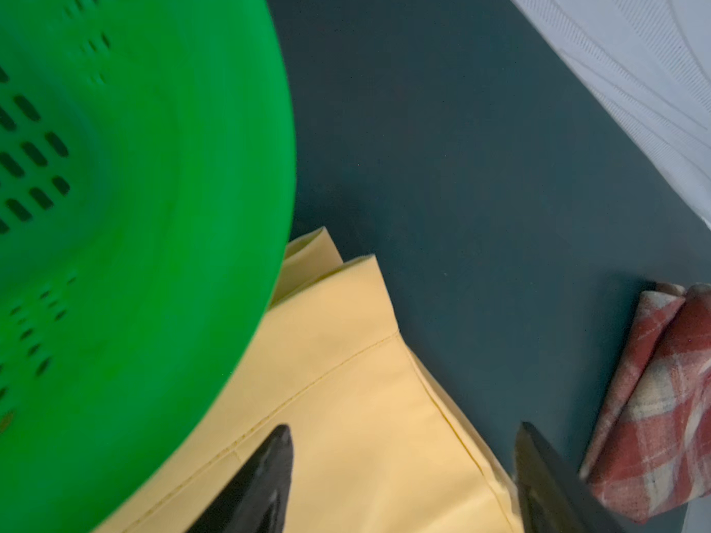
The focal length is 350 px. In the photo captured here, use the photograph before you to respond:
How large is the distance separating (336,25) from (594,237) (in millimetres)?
247

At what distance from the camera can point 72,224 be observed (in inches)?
5.29

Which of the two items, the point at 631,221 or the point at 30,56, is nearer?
the point at 30,56

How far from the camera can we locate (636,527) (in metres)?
0.373

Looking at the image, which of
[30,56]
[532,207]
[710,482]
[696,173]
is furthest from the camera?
[710,482]

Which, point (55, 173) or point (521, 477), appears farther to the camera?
point (55, 173)

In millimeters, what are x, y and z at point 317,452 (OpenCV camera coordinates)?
(-18, 88, 184)

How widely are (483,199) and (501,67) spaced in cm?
7.7

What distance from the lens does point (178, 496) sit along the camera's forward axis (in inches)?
6.45

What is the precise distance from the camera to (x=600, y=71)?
0.736 ft

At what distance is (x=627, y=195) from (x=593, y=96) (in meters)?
0.095

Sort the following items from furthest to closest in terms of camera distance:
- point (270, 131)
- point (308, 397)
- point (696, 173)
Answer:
point (696, 173) → point (308, 397) → point (270, 131)

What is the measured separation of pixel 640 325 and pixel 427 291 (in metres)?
0.236

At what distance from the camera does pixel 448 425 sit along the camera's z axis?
20.9 cm

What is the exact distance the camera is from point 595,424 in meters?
0.301

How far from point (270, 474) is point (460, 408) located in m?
0.176

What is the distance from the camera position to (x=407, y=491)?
0.205 meters

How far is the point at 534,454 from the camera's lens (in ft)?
0.257

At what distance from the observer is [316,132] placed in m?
0.164

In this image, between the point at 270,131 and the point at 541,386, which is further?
the point at 541,386

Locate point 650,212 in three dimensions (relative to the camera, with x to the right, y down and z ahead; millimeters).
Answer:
(285, -49, 294)

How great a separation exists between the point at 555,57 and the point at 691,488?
0.434 metres

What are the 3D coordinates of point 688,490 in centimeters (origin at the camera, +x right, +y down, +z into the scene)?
(35.0, 22.1, 32.6)
